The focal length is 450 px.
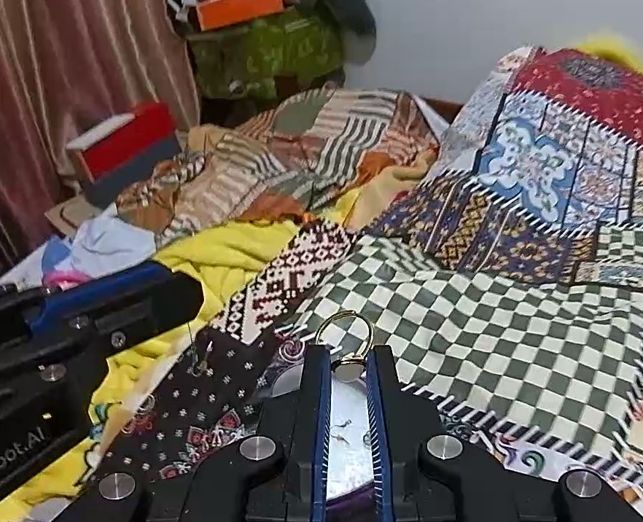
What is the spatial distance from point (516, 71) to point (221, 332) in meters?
0.58

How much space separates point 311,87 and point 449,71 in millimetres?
508

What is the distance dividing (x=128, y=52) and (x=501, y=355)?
66.78 inches

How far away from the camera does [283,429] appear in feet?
0.30

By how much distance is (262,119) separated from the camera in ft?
3.68

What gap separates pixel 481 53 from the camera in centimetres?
135.3

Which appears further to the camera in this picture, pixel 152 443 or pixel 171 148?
pixel 171 148

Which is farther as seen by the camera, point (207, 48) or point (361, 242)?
point (207, 48)

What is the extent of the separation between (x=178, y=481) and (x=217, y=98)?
5.762 feet

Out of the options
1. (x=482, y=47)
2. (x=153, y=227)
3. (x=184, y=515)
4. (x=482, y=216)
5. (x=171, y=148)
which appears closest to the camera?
(x=184, y=515)

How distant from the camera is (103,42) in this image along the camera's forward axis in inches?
55.50

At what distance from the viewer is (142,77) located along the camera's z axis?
60.64 inches

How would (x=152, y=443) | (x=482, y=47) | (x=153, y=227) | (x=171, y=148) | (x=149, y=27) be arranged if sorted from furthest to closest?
(x=149, y=27)
(x=482, y=47)
(x=171, y=148)
(x=153, y=227)
(x=152, y=443)

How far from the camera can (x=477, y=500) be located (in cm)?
6.4

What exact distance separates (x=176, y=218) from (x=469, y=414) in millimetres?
634

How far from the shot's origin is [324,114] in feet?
3.44

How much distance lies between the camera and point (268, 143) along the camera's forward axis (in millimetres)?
1029

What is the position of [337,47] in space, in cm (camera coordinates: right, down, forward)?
(5.6, -82.9, 161.8)

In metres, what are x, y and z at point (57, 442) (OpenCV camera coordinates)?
(-0.063, 0.043, 0.088)

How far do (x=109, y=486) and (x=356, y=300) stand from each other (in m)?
0.28

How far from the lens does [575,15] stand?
1.06 metres

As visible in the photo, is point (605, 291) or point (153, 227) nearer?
point (605, 291)

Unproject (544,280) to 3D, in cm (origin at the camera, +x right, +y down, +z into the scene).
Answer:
(21.0, 1.9, 39.0)
